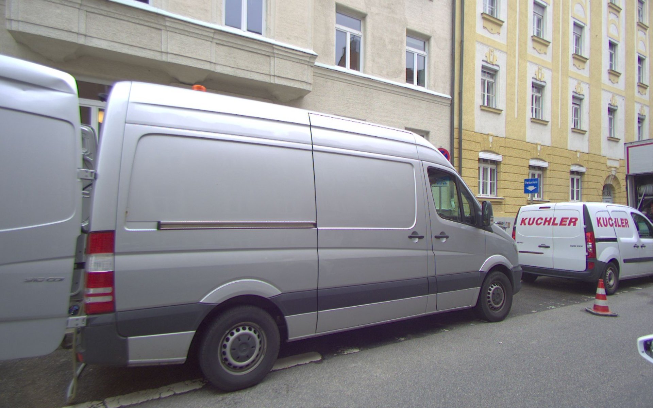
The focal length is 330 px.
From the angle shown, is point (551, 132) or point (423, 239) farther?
point (551, 132)

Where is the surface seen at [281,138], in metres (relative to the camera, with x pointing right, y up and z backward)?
(-0.46, 0.63, -3.26)

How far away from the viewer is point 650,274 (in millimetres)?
7831

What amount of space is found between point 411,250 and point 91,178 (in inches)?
123

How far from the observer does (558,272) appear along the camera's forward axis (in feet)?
21.9

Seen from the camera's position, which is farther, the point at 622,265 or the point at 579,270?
the point at 622,265

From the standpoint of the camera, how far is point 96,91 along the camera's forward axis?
2899 millimetres

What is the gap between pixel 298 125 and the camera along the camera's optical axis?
3432mm

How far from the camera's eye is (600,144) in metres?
19.5

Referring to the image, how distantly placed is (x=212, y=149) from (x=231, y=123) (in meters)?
0.31

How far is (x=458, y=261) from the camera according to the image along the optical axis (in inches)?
172

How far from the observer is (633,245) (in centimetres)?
712

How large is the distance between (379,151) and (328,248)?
50.5 inches

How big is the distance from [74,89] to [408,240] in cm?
337

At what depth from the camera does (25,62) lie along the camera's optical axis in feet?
7.68

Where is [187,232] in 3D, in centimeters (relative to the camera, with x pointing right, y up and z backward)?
(-116, -20, -274)

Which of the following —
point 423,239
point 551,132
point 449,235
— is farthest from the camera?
point 551,132

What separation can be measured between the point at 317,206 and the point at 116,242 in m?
1.74

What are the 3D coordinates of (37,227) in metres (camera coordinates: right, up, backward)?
(-1.98, -0.14, -2.28)

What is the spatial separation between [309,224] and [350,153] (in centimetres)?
94

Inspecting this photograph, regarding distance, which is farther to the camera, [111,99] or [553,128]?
[553,128]

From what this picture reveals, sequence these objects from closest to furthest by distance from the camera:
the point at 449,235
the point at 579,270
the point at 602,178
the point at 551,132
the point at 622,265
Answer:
1. the point at 449,235
2. the point at 579,270
3. the point at 622,265
4. the point at 551,132
5. the point at 602,178

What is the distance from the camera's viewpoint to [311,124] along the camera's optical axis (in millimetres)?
3493
